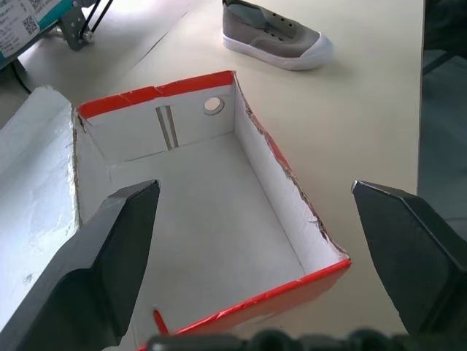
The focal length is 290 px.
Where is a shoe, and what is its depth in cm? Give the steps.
Pixel: (257, 32)
Edge pixels: (222, 19), (329, 59)
Apparent size = sqrt((329 - 222)^2 + (59 - 19)^2) = 114 px
True size ≈ 15.7 cm
Distance from the camera = focal length * true size / apparent size = 290 * 15.7 / 114 = 39.9 cm
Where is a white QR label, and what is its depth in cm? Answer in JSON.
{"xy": [18, 25], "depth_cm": 28.1}
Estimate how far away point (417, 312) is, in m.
0.071
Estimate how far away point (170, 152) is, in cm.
29.7
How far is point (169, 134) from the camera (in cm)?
28.5
